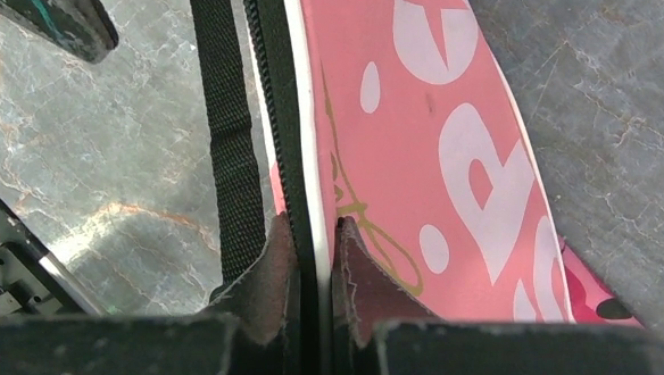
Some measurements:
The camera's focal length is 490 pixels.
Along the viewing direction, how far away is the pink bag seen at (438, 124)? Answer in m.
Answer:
Roughly 0.205 metres.
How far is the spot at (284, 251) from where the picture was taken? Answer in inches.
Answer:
Roughly 4.3 inches from the viewpoint.
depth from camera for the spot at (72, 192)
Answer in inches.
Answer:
The camera is 13.9 inches from the spot at (72, 192).
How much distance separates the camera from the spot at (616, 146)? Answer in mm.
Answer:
It's about 312 millimetres away.
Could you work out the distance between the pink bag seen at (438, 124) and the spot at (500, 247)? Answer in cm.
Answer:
Best guess: 6.8 centimetres.
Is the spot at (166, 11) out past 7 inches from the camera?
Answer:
yep
